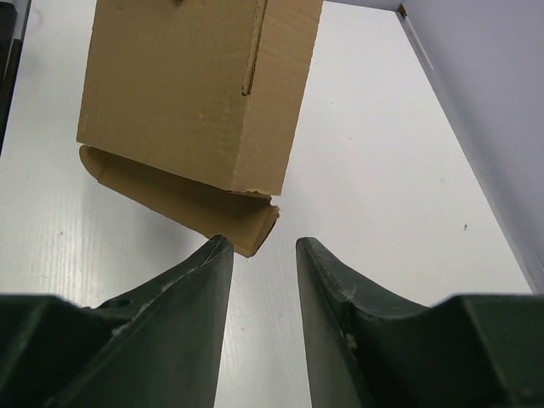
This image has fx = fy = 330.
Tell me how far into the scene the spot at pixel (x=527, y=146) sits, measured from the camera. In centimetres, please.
53.9 centimetres.
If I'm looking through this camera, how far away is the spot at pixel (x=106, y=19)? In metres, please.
0.231 metres.
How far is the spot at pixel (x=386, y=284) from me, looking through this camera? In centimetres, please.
43.6 centimetres.
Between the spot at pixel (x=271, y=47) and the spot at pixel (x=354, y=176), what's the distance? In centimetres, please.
38.8 centimetres.
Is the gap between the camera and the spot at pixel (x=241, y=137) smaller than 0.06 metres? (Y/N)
N.
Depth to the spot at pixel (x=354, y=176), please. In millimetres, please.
504 millimetres.
